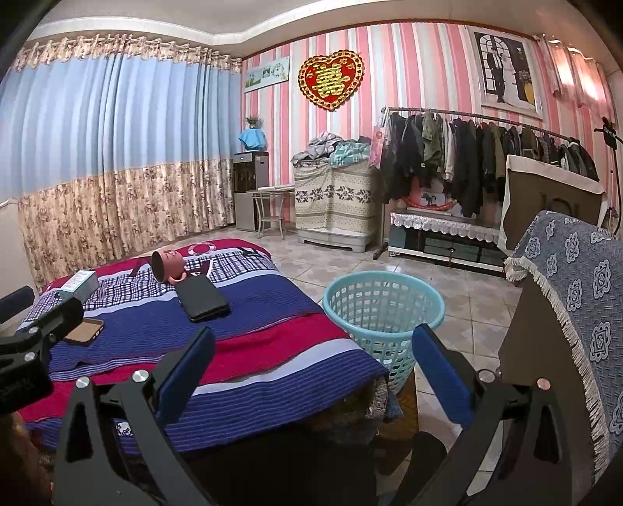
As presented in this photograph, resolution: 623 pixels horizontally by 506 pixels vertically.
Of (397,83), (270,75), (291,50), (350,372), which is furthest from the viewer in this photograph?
(270,75)

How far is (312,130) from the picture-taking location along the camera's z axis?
258.0 centimetres

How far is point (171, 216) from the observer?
2509mm

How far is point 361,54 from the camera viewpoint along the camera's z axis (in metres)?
1.959

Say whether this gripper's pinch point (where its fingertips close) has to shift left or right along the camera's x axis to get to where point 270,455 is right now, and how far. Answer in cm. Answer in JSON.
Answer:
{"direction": "left", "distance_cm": 4.7}

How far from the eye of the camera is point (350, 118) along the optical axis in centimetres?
231.1

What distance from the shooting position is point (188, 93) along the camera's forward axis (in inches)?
86.30

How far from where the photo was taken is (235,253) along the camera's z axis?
0.660 m

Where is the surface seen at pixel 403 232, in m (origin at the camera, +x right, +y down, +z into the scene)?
(0.822, -0.203, 2.062)

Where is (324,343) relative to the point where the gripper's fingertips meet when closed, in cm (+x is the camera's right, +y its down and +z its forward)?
(1.8, 9.3, 21.0)

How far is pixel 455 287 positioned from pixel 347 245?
1.085 m

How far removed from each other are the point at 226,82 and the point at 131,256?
2.641 m

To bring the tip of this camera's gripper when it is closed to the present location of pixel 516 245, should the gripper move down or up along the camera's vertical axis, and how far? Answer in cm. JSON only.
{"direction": "up", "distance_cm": 11.3}

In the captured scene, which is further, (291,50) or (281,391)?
(291,50)

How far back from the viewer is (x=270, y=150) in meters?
2.960

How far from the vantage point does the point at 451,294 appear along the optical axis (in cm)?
143.6

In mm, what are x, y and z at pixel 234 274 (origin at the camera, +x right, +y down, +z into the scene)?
(-181, 46, 543)

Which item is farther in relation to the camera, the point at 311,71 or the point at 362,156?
the point at 311,71

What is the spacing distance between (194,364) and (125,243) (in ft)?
9.137

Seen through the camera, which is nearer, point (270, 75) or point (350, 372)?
point (350, 372)

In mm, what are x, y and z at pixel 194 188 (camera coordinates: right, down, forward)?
(-1473, -844, 2681)

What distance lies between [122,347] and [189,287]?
0.204 m

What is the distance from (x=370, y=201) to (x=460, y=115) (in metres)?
1.212

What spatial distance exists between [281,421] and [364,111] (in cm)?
270.5

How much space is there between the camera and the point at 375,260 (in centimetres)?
206.5

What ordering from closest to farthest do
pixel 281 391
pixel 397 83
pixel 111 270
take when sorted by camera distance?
pixel 281 391
pixel 111 270
pixel 397 83

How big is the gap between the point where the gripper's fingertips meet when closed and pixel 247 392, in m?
0.198
